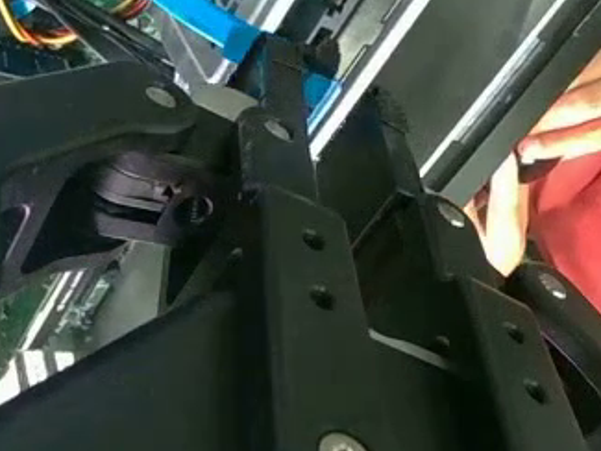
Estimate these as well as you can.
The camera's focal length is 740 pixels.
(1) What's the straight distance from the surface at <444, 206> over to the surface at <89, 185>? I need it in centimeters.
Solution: About 5.9cm
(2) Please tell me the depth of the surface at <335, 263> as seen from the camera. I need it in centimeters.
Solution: About 8.8cm
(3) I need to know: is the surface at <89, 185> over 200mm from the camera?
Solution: Nope
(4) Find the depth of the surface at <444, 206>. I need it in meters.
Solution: About 0.126m
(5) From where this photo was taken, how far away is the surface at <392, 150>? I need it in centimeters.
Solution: About 13.4cm
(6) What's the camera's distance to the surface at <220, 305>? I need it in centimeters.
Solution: About 8.4cm
